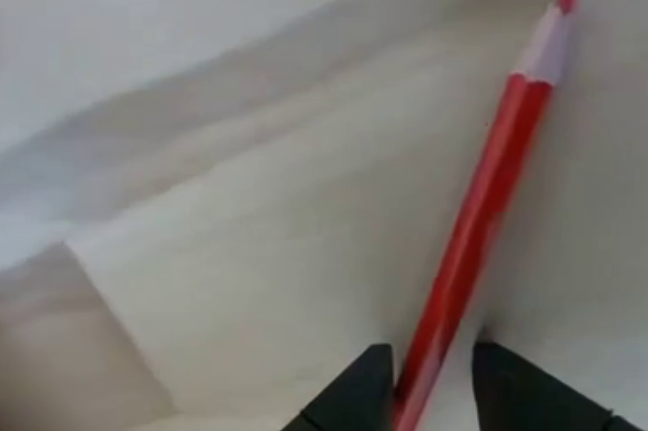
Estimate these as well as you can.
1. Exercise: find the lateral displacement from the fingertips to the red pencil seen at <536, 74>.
1.3 centimeters right.
